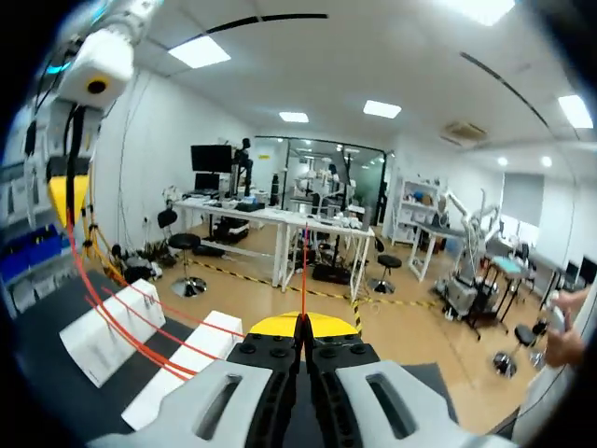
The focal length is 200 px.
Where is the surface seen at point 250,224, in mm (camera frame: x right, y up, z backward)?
(-1087, 81, -3936)

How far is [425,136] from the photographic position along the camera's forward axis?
135.20 inches

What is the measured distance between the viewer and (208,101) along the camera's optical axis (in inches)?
116.93

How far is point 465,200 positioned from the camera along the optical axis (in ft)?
11.626

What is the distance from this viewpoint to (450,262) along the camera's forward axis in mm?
3189

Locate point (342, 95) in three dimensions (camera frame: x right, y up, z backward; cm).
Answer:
(65.0, 219.9, -268.0)

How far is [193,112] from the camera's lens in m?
2.677

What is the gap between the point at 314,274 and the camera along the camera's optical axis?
2.287 metres

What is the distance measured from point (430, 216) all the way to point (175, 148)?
16.993ft

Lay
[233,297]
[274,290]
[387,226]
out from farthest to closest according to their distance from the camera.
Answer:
[387,226]
[274,290]
[233,297]

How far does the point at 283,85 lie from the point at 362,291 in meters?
3.210

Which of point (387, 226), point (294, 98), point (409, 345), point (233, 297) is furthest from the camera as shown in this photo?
point (387, 226)

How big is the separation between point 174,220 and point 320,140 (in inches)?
184.08

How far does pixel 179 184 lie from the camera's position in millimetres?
2819

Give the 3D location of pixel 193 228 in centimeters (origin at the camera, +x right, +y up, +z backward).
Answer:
(-207.4, 0.4, -330.5)

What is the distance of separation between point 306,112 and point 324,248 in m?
2.955

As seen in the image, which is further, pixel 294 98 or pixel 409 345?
pixel 294 98

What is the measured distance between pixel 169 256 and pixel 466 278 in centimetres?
379.2

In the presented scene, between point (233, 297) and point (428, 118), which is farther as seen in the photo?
point (428, 118)

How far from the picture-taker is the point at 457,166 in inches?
137.61

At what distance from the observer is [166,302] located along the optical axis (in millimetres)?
1376

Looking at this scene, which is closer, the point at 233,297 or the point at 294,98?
the point at 233,297

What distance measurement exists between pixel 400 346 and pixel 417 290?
113.5 cm
